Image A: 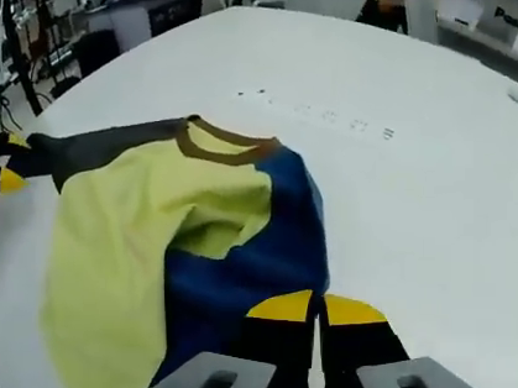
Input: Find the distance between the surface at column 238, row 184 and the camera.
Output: 0.226 m
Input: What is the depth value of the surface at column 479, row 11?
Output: 1.034 m
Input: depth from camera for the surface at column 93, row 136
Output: 0.344 m
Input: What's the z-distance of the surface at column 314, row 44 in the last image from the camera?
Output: 0.525 m
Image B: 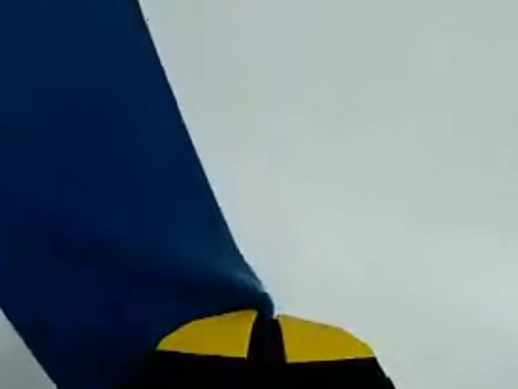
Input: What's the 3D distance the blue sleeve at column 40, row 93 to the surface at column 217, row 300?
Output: 0.094 m
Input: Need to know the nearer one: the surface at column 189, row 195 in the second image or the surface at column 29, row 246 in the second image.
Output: The surface at column 29, row 246 in the second image
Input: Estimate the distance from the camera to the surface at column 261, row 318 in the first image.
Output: 0.087 m
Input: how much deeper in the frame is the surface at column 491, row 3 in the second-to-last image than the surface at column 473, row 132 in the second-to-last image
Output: 0.734 m
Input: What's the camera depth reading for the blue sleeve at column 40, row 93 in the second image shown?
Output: 0.122 m
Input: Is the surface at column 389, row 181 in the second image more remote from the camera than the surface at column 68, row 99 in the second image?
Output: Yes
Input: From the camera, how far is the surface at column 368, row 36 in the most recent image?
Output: 0.184 m
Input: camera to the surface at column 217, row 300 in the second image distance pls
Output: 0.130 m
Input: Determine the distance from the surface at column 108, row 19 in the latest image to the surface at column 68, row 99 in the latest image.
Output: 0.038 m
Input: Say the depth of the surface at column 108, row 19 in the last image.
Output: 0.137 m
